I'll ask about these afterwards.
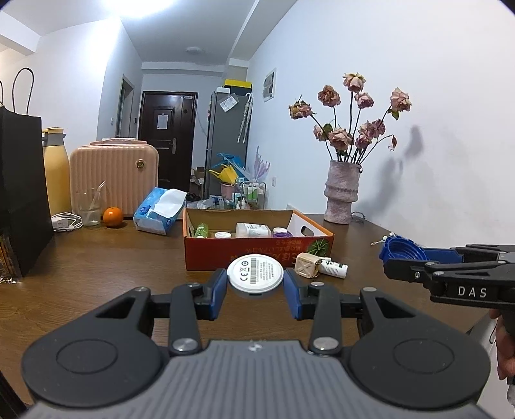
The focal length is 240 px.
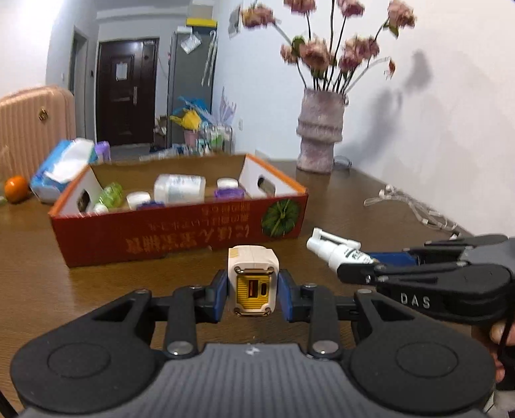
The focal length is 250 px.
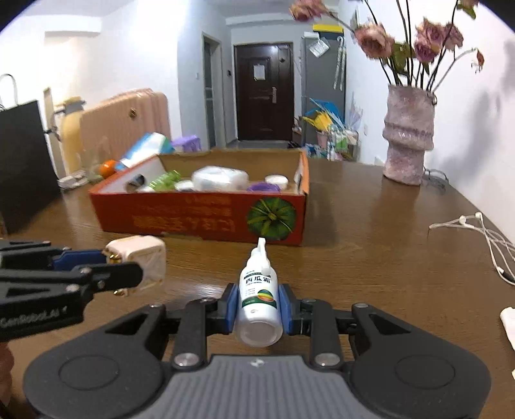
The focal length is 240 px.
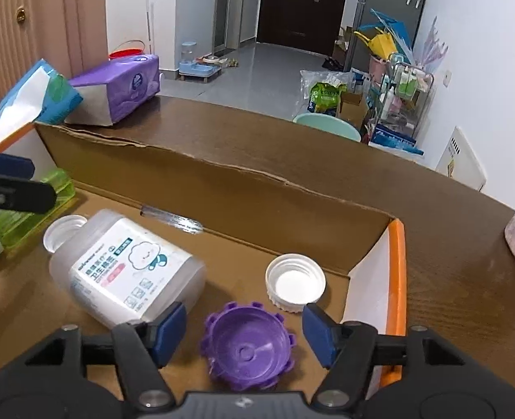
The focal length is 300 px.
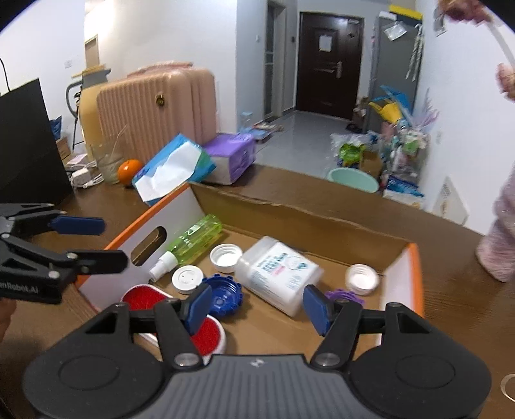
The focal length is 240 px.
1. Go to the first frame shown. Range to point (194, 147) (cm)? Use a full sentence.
The z-distance from the camera to point (194, 147) is 475.0 cm.
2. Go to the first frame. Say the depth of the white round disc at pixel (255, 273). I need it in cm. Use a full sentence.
The white round disc at pixel (255, 273) sits 14.7 cm from the camera.
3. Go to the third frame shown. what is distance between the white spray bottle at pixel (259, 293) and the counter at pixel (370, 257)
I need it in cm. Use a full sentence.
The vector from the white spray bottle at pixel (259, 293) to the counter at pixel (370, 257) has a length of 19.8 cm.
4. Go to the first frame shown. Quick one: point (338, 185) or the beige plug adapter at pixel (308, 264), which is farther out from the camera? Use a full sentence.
Comparing point (338, 185) and the beige plug adapter at pixel (308, 264), the more distant object is point (338, 185).
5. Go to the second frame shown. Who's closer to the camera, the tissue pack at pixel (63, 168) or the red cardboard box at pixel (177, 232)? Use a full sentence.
Between the tissue pack at pixel (63, 168) and the red cardboard box at pixel (177, 232), the one closer to the camera is the red cardboard box.
